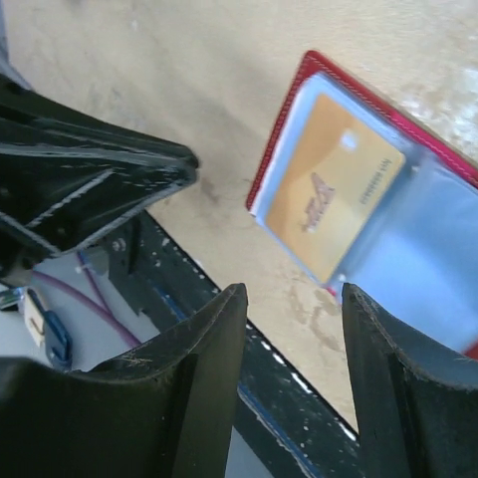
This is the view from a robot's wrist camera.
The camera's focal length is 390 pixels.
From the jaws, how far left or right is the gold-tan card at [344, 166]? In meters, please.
right: 0.024 m
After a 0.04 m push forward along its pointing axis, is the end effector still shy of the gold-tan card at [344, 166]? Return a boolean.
true
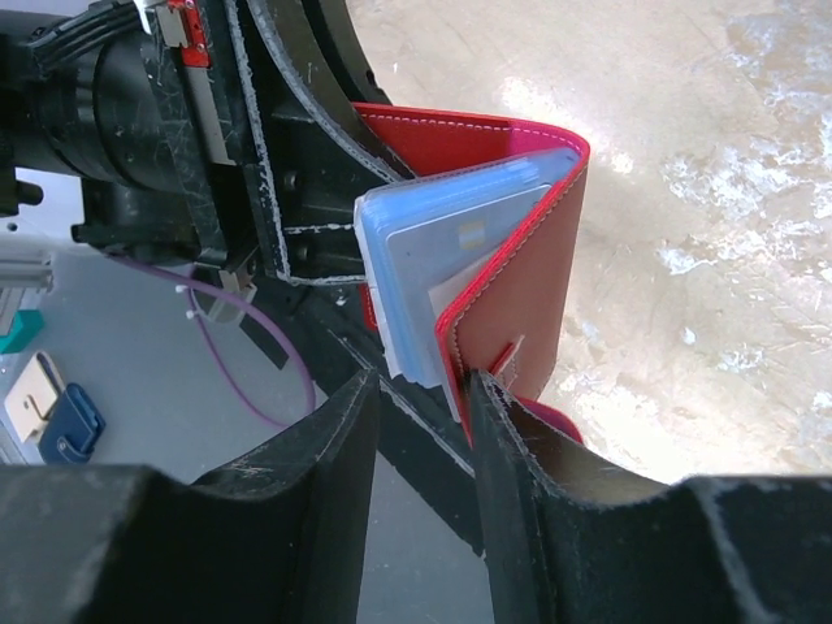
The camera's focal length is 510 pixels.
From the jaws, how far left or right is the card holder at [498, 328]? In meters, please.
right: 0.022 m
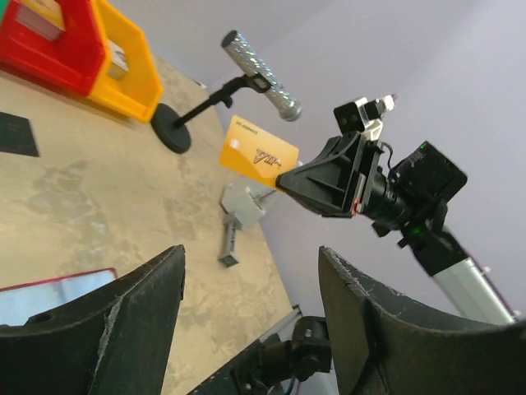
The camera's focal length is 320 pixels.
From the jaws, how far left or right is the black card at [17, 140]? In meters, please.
left: 0.276 m
